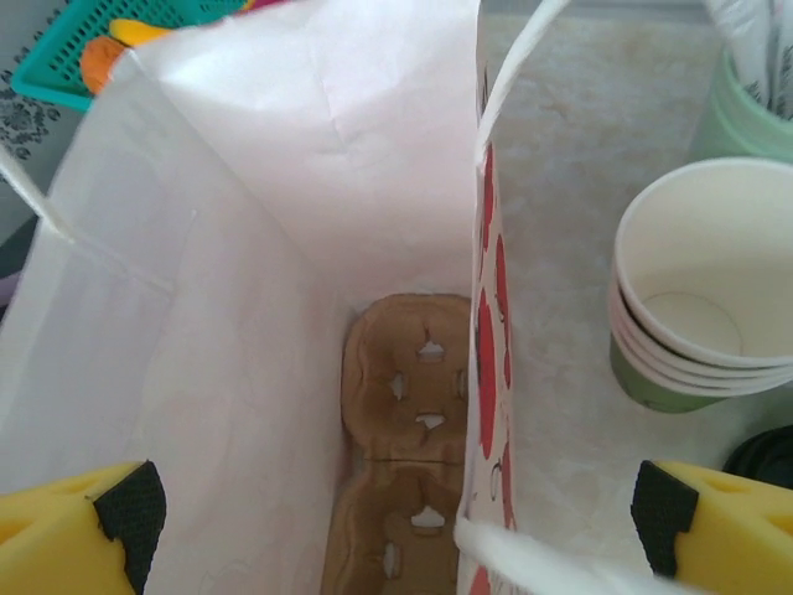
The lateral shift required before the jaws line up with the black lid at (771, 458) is 19.6cm to the right.
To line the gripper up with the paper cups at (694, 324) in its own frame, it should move 16.7cm to the right and 5.6cm down.
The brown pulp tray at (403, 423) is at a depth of 31.5cm.
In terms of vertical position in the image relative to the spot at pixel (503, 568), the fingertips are further up.
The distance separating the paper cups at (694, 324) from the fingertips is 24.4cm.
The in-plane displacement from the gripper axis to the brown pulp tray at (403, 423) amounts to 0.4cm to the right and 13.4cm down.
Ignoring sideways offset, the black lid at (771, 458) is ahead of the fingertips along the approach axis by 12.3cm.
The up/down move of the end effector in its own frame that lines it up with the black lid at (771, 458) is 11.1cm down.
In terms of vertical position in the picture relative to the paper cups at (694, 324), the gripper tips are further down.
